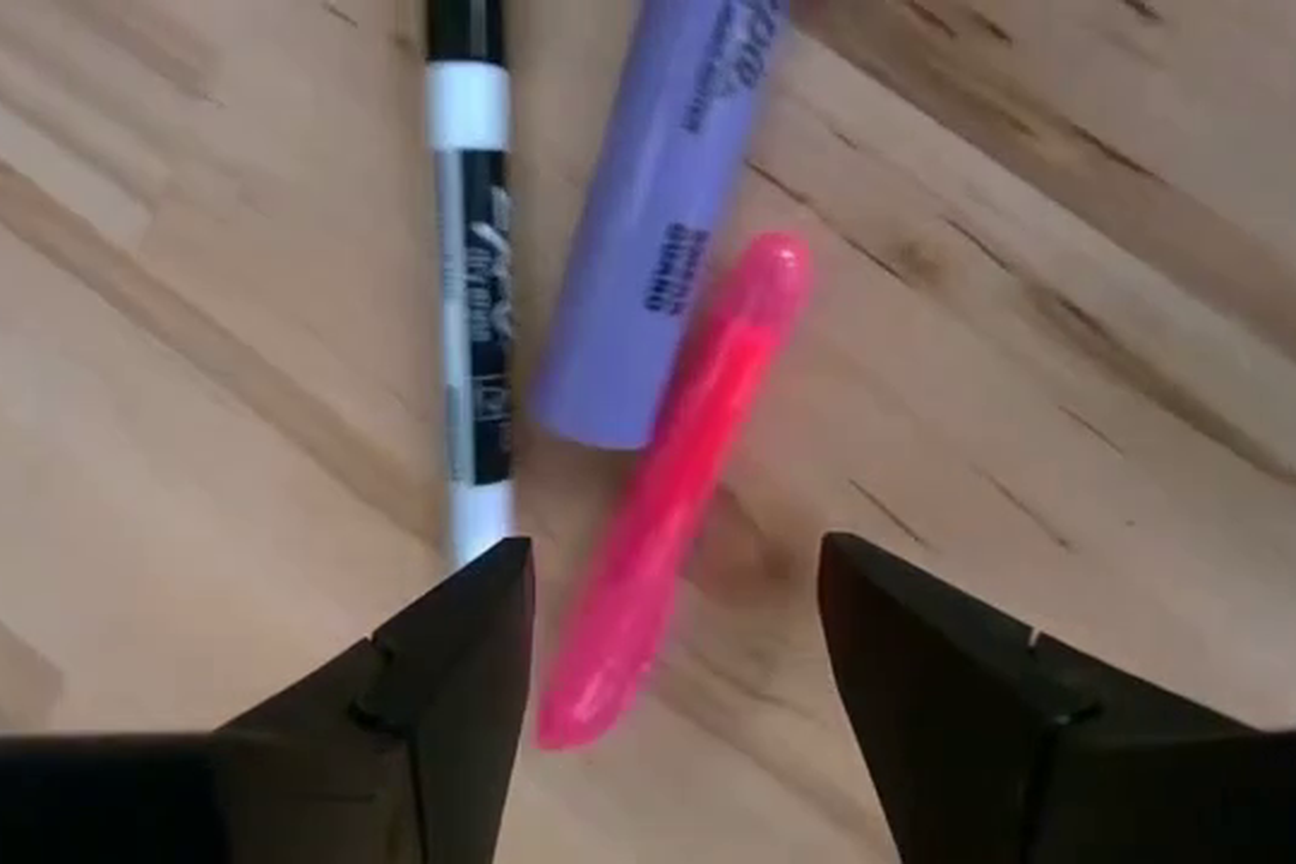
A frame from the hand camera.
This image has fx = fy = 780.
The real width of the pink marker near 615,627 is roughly 1.1 centimetres.
